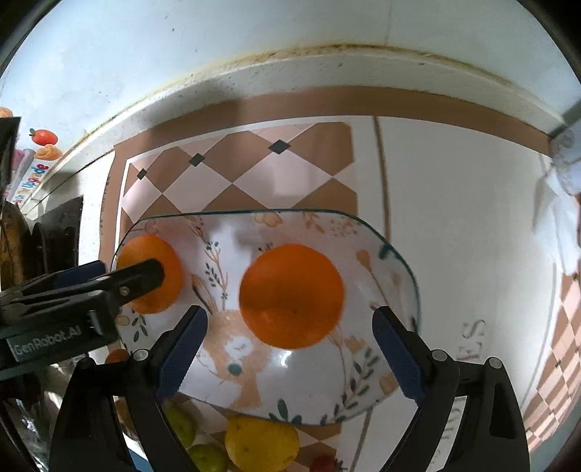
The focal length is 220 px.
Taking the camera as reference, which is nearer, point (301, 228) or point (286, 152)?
point (301, 228)

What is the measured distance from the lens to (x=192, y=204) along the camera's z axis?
0.622ft

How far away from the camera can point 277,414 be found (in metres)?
0.138

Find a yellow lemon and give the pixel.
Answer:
[261, 443]

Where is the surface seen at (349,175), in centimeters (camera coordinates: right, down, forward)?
(4.7, -5.5, 16.2)

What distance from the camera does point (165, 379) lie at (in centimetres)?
6.2

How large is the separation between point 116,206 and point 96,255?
0.079 m

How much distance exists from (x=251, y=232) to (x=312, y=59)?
0.491ft

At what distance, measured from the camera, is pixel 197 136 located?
194 millimetres

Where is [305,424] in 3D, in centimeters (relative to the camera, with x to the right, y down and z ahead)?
(1.2, 13.3, 12.9)

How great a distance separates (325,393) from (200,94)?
11.20 inches

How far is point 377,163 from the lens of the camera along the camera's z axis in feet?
0.516

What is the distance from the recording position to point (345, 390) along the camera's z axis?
0.457ft

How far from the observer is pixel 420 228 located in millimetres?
148

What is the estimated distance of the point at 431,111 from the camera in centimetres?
14.7

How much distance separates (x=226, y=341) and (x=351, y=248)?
124 mm

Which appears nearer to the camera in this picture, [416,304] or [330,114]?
[416,304]
